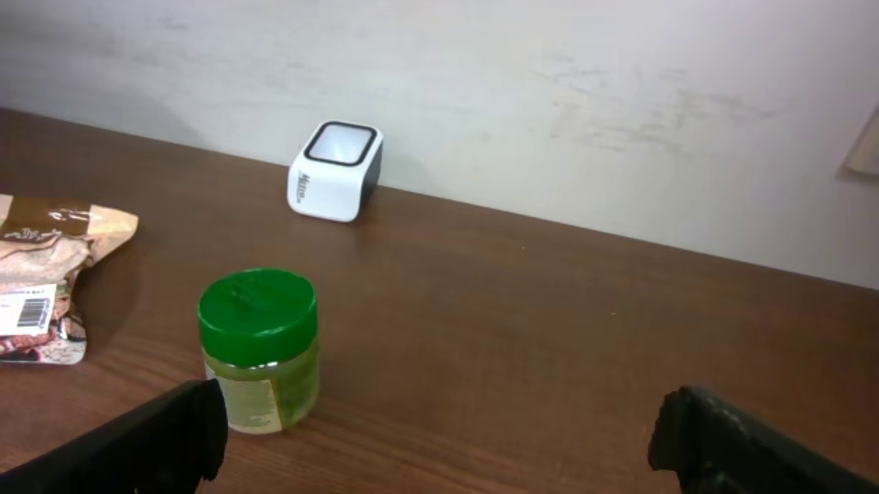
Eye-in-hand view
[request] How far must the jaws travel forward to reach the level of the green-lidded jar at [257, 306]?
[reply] 145 mm.
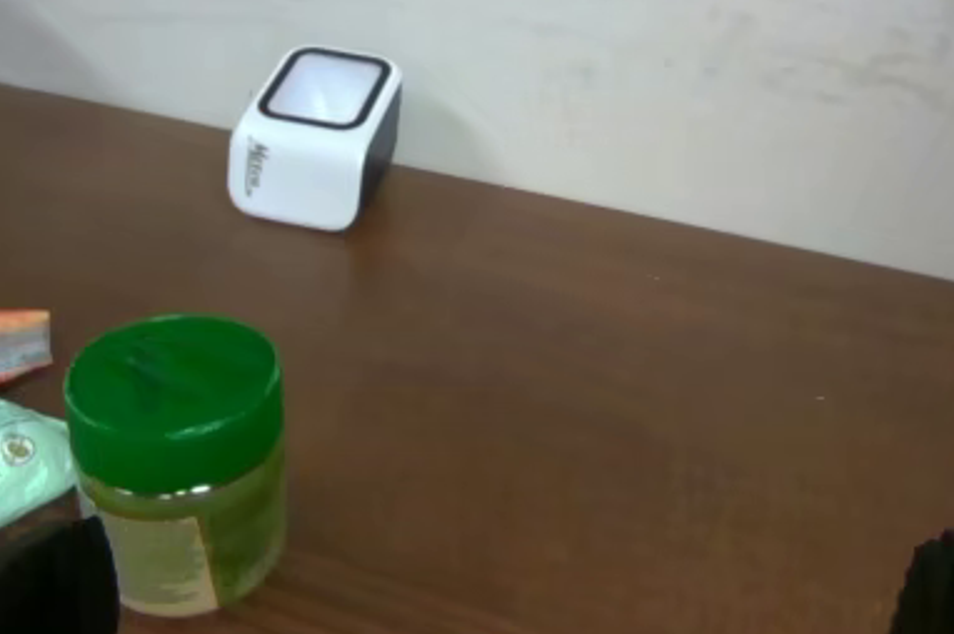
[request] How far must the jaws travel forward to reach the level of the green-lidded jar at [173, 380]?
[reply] 147 mm.
